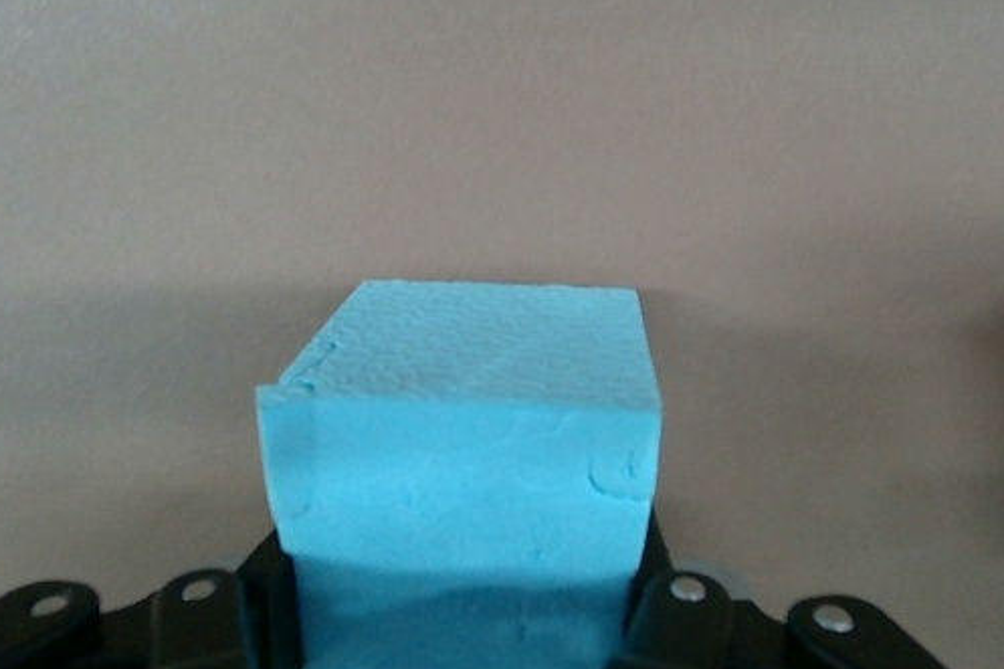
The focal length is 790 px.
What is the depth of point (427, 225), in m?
0.175
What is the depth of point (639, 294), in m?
0.173
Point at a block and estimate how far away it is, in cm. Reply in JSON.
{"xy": [461, 437], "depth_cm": 10.9}
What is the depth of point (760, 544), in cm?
18.2
